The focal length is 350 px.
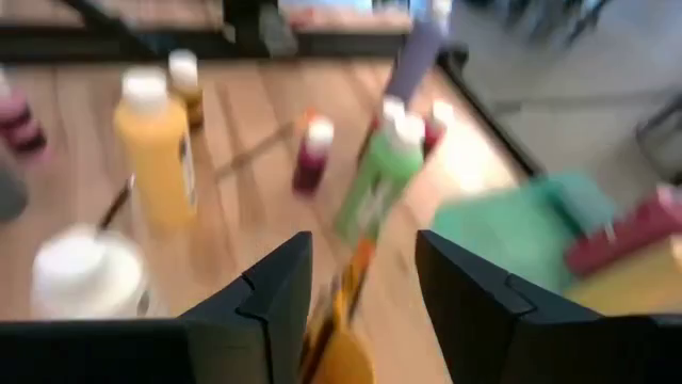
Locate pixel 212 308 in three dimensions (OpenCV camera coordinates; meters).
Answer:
(-0.022, 0.021, 0.060)

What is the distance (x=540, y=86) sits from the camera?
2.556 meters

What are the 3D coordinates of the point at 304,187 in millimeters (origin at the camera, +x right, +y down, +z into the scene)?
(-40, -1, 397)

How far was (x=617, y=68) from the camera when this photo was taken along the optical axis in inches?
121.08

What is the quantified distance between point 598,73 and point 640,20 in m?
1.841

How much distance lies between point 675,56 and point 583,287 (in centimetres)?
468.5

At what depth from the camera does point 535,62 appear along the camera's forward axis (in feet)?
9.091

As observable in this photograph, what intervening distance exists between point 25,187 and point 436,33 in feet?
1.639

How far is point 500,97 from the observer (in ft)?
7.617

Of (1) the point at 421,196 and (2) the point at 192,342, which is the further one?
(1) the point at 421,196

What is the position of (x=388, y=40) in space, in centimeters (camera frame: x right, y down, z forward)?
(9.3, -27.9, 65.2)

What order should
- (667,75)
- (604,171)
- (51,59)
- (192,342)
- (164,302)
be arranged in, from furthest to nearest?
1. (667,75)
2. (604,171)
3. (51,59)
4. (164,302)
5. (192,342)

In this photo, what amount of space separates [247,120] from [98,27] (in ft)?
0.680

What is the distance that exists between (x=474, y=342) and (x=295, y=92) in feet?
1.611

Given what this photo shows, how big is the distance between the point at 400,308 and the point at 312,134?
0.199 m

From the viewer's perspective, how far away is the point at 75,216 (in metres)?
0.329

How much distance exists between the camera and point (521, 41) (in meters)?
2.956

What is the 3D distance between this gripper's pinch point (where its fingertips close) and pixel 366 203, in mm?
221

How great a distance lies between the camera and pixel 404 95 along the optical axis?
54.7 centimetres

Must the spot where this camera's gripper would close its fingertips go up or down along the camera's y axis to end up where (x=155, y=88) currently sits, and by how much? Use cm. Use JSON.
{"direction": "up", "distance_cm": 8.8}

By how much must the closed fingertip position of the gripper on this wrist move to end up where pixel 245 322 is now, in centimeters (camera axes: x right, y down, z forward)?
(-2.6, 0.3, -5.4)

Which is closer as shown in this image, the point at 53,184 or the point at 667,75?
the point at 53,184

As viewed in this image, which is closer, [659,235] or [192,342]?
[192,342]

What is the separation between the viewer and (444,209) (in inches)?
14.45

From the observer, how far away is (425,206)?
1.480 feet

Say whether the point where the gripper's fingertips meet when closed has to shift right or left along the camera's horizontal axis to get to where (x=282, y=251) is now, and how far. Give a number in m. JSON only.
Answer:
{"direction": "left", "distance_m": 0.025}

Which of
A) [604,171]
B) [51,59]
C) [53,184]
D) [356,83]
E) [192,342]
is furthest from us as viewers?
[604,171]
